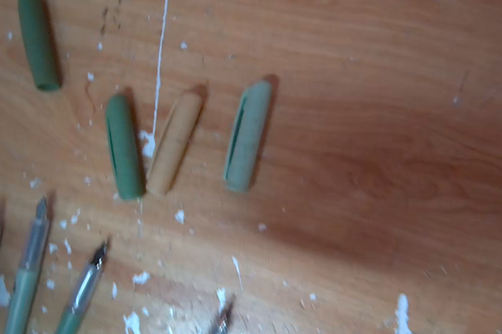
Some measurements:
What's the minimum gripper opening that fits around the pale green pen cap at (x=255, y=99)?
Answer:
1.8 cm
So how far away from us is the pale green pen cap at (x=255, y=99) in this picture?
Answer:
15.1 cm
